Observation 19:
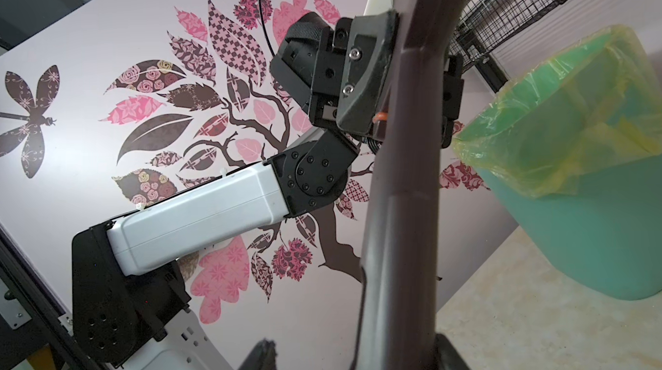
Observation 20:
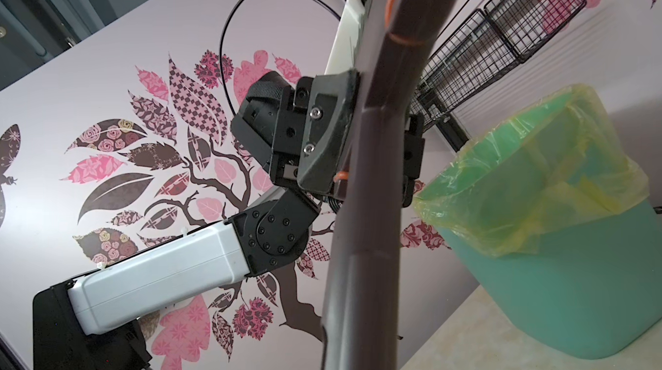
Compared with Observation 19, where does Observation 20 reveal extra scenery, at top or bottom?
top
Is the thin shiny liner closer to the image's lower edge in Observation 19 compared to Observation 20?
no
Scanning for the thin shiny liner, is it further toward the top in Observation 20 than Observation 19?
no
